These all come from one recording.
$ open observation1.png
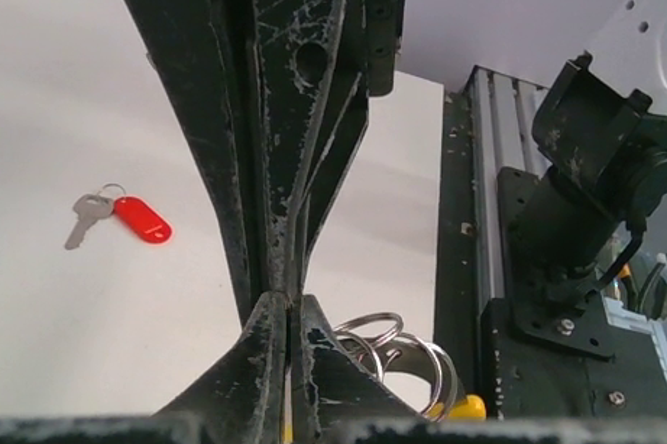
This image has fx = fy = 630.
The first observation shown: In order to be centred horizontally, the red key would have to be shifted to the right.
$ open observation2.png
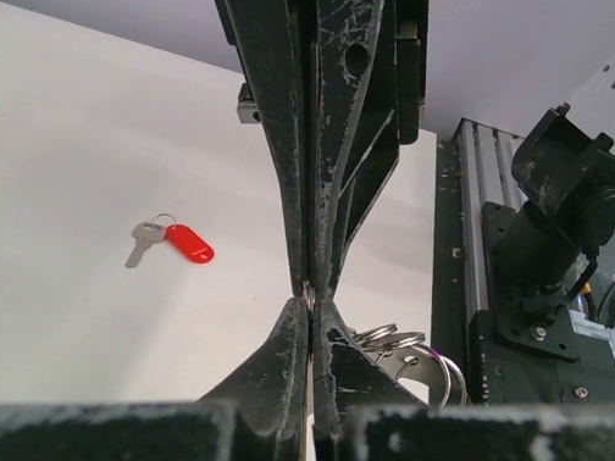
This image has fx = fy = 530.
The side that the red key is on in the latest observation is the left.
